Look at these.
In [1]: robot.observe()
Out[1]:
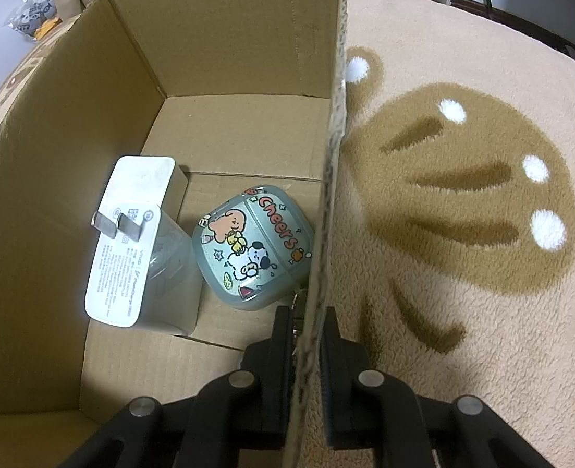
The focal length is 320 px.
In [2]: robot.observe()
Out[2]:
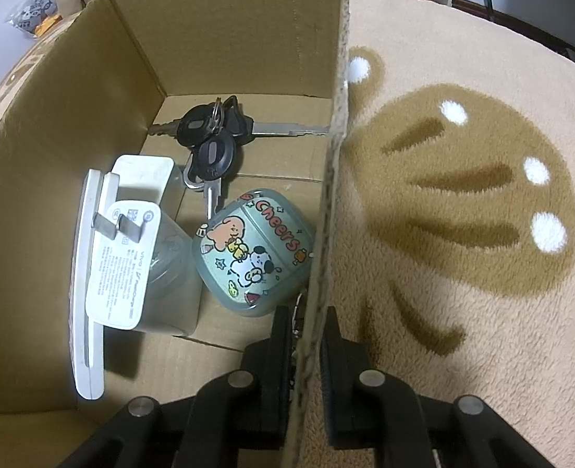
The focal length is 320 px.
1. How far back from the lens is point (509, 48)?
23.5 cm.
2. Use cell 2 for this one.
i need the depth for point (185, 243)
14.8 cm.
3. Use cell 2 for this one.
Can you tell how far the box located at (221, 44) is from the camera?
17.4 cm.
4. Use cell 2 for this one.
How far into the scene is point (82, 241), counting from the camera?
11.8 cm.
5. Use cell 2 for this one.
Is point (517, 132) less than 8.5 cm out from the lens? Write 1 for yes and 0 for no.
0
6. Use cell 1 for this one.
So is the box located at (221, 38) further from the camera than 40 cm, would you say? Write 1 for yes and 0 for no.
0
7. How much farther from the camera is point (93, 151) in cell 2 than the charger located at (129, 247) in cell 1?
4.6 cm.
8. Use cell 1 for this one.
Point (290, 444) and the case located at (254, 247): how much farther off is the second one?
8.6 cm.
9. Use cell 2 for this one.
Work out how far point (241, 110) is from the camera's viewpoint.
21.1 cm.
